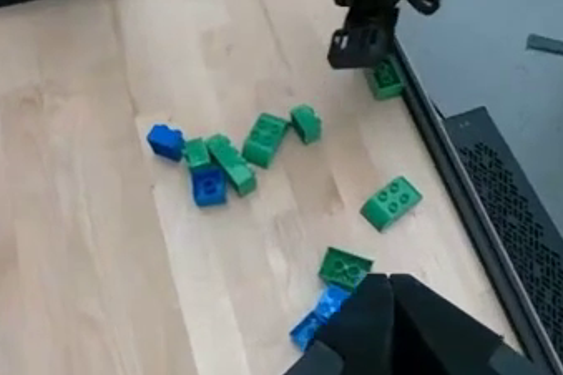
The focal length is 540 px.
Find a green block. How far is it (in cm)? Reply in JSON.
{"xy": [346, 267], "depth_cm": 52.8}
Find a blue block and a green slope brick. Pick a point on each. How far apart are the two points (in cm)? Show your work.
Blue block: at (165, 138), depth ≈ 56.5 cm
Green slope brick: at (397, 198), depth ≈ 56.7 cm
Gap across the image ≈ 25.1 cm
Depth gap = 56.7 − 56.5 = 0.2 cm
Total distance = √(gap across the image² + depth gap²) = √(25.1² + 0.2²) = 25.1 cm
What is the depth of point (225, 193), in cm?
56.5
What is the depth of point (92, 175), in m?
0.575
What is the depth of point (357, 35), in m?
0.522
